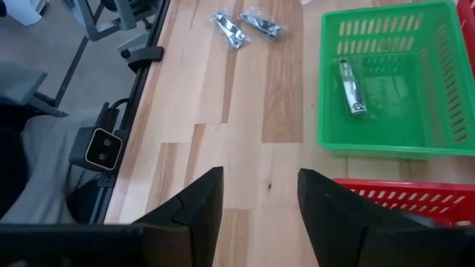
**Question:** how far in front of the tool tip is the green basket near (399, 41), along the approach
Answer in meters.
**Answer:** approx. 0.181 m

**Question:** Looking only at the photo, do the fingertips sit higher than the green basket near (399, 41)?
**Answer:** no

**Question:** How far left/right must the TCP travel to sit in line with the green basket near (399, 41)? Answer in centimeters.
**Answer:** right by 16.5 cm

